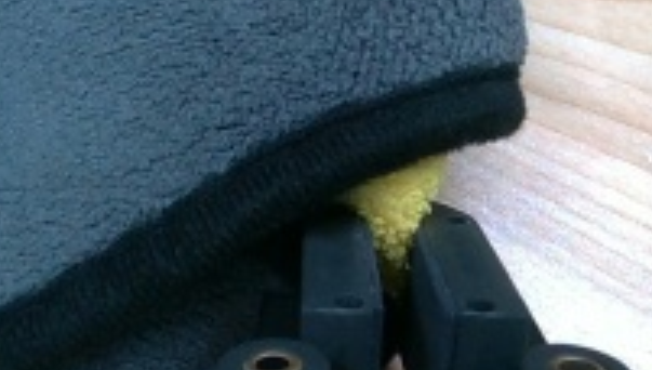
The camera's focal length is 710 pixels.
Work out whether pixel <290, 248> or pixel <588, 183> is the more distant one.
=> Pixel <588, 183>.
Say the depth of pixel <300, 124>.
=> Approx. 88mm.
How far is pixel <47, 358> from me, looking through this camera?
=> Approx. 87mm.
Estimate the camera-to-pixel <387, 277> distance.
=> Approx. 96mm.
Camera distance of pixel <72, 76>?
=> Approx. 101mm.
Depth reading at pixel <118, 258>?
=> Approx. 86mm.
